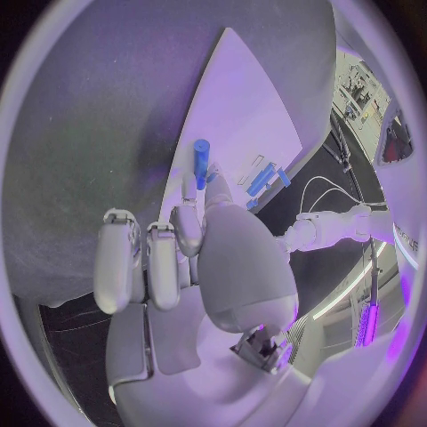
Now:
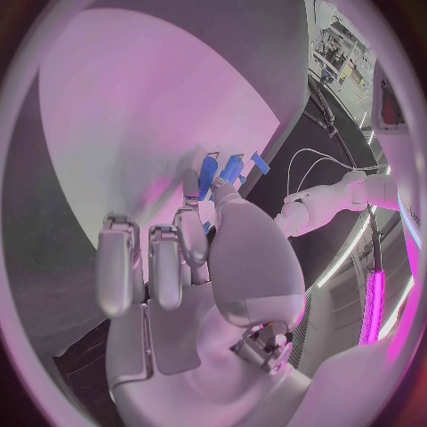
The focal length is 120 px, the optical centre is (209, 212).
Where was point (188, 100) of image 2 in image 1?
[261, 117]
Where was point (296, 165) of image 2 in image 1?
[311, 190]
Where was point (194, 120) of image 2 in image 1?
[259, 129]
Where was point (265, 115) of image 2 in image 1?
[294, 139]
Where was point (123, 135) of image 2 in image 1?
[230, 120]
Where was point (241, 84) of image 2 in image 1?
[286, 115]
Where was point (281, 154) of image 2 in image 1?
[298, 177]
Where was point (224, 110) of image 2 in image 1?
[273, 129]
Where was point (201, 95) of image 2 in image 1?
[267, 116]
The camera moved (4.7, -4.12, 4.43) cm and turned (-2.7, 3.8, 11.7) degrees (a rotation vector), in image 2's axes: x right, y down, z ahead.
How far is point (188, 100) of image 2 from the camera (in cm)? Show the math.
Same point in image 1: (261, 117)
Lens distortion: too large to triangulate
Estimated depth ≈ 6.8 cm
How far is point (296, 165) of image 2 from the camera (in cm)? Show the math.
Same point in image 1: (311, 190)
Lens distortion: too large to triangulate
Estimated depth ≈ 56.6 cm
